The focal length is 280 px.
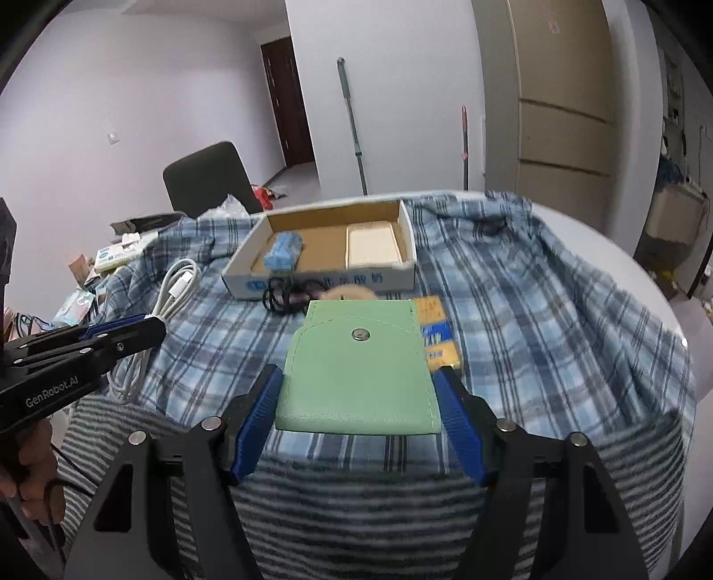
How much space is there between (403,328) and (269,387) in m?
0.080

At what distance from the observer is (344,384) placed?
4.56 inches

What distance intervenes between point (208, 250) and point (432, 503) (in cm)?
45.4

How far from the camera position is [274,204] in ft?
9.044

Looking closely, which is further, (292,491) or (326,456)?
(326,456)

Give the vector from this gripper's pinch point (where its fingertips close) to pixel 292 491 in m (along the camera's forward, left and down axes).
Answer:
(0.012, 0.042, 0.088)

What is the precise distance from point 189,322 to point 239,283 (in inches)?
3.92

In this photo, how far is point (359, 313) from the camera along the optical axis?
0.523ft

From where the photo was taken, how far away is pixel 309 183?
10.153ft

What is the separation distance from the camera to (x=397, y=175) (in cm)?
138.8

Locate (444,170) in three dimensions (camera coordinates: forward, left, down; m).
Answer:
(1.327, -0.485, -0.696)

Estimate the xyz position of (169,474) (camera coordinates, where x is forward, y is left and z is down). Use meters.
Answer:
(0.055, 0.055, 0.052)

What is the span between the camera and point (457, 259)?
1.129 ft

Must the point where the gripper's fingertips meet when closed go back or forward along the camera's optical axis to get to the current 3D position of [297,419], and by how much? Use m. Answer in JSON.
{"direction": "back", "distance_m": 0.030}

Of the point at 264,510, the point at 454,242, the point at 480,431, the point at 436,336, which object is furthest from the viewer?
the point at 454,242

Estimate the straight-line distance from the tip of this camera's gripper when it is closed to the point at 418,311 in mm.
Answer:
151

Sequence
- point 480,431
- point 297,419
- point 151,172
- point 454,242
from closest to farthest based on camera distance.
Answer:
1. point 480,431
2. point 297,419
3. point 454,242
4. point 151,172

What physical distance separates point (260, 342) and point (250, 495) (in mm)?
176

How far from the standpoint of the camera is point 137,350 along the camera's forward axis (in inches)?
4.92

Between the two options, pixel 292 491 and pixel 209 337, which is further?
pixel 209 337

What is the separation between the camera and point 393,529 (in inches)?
4.39

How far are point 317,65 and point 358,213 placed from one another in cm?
120.6

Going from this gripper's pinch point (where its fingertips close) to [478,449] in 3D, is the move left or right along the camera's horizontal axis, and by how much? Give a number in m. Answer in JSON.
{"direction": "right", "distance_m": 0.033}

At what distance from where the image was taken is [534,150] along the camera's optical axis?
30.39 inches

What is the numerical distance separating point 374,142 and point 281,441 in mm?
1444

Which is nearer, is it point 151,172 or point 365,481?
point 365,481

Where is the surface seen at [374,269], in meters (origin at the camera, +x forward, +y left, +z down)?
(0.298, -0.021, -0.031)
